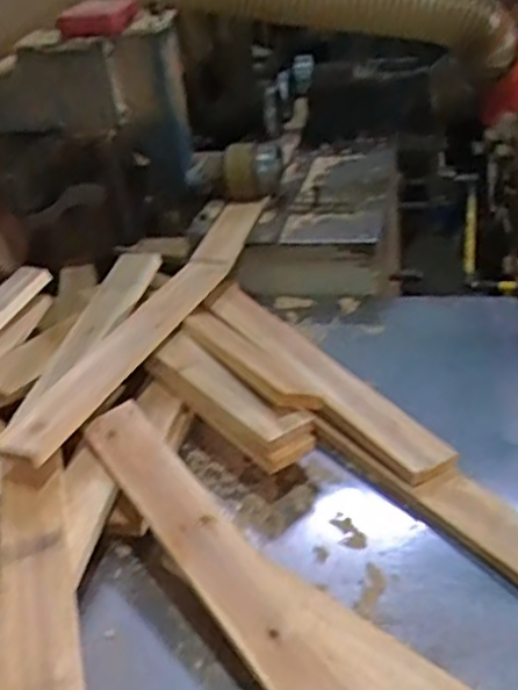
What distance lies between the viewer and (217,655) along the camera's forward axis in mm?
707

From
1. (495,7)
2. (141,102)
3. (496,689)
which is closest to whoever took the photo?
(496,689)

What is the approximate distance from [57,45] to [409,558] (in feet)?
3.390

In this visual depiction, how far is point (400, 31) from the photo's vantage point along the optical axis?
1606mm

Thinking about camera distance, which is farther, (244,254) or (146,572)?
(244,254)

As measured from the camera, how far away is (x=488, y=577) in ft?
2.464

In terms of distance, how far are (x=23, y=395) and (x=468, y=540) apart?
653 millimetres

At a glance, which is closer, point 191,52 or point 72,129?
point 72,129

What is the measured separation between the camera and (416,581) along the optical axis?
758 mm

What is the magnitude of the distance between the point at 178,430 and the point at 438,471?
14.39 inches

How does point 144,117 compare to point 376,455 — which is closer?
point 376,455

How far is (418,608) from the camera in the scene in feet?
2.371

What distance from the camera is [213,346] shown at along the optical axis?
1.046m

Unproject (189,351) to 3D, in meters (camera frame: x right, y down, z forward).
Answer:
(-0.101, 0.010, 1.041)

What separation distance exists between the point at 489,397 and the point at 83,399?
1.907ft

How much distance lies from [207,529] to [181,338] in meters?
0.377

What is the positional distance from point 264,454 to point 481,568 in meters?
0.283

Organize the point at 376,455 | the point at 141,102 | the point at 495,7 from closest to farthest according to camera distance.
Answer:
the point at 376,455
the point at 141,102
the point at 495,7

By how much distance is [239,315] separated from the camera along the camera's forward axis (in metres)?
1.182

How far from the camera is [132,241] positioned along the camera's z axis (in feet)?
5.237

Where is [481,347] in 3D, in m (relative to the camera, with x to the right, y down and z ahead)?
(0.366, 0.005, 1.150)

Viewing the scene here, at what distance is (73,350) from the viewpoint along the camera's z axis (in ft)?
3.462

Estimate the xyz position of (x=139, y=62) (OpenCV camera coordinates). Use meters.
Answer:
(-0.214, -0.510, 1.289)
